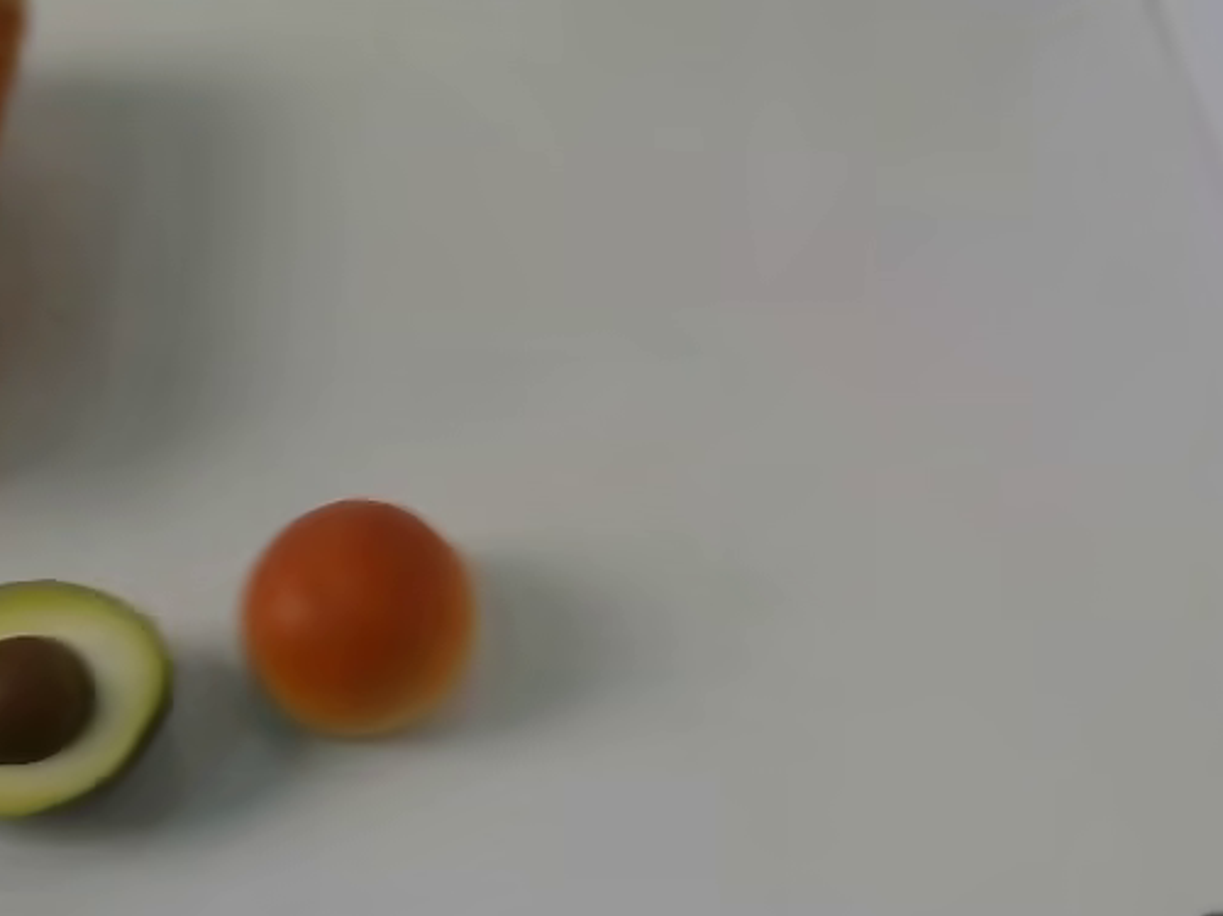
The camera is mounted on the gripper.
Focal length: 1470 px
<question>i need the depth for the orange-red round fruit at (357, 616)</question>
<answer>About 38.9 cm</answer>
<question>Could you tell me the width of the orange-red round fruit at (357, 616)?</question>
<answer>About 6.6 cm</answer>
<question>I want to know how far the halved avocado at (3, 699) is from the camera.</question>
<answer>About 38.2 cm</answer>
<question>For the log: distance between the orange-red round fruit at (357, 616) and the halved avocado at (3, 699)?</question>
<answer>About 9.3 cm</answer>
